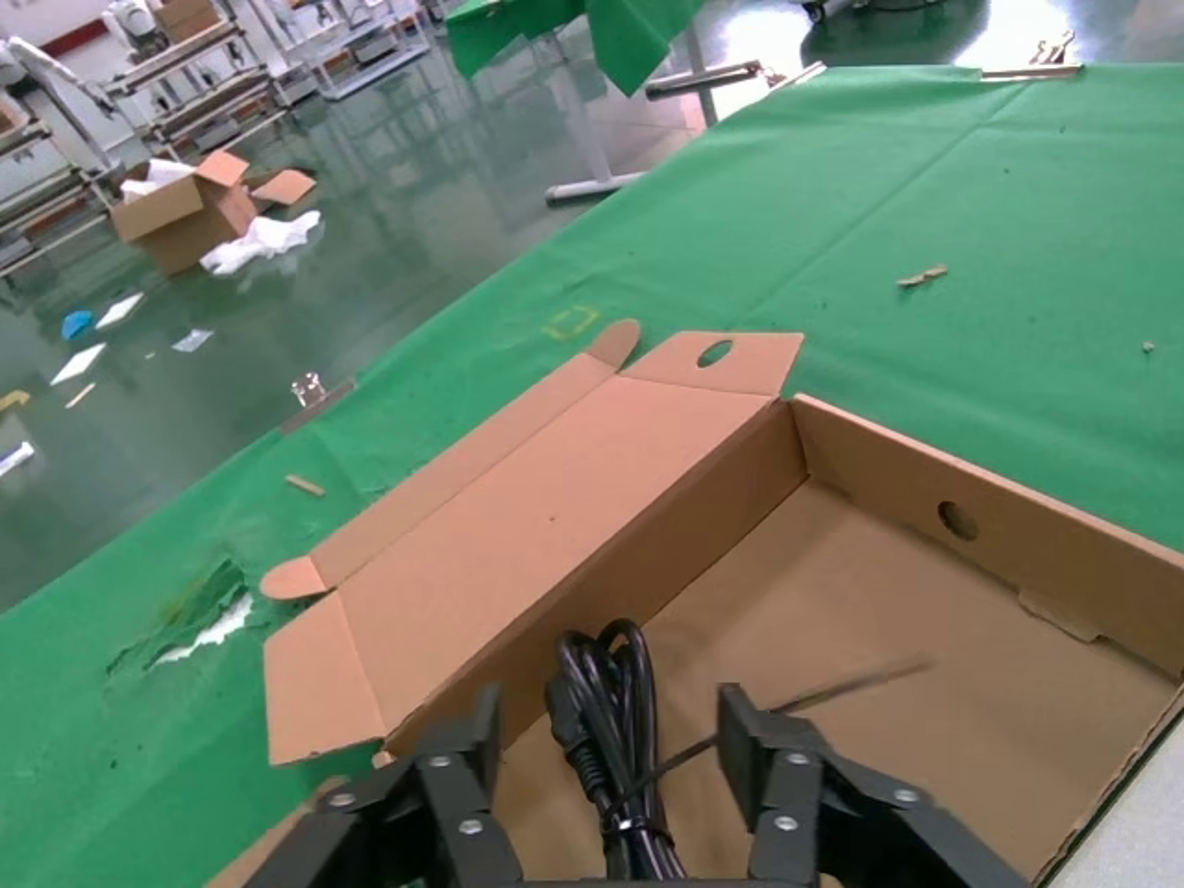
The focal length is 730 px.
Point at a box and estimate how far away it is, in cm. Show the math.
Location: (198, 211)
Opposite edges: (137, 245), (242, 188)
Apparent size = √((242 - 137)² + (245 - 188)²) = 119 px
Physical size ≈ 63.6 cm
Distance from the camera = focal length · physical size / apparent size = 730 · 63.6 / 119 = 390.2 cm
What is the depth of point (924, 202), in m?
0.53
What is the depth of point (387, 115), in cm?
498.6
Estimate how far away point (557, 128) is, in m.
3.53
